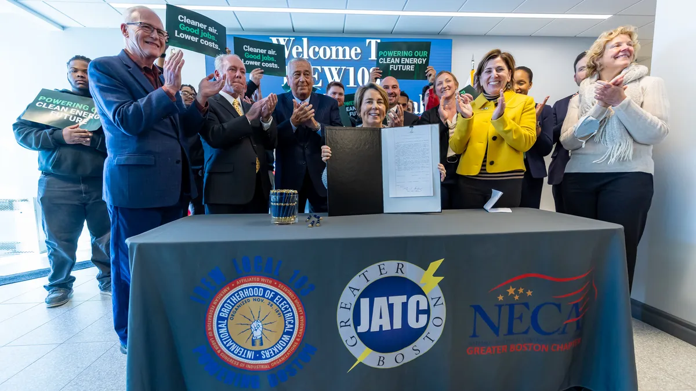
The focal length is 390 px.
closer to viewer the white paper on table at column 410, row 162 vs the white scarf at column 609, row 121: white paper on table
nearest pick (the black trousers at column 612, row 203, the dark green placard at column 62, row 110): black trousers
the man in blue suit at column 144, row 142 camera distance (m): 1.72
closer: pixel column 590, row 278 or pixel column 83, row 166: pixel column 590, row 278
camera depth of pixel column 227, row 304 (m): 1.24
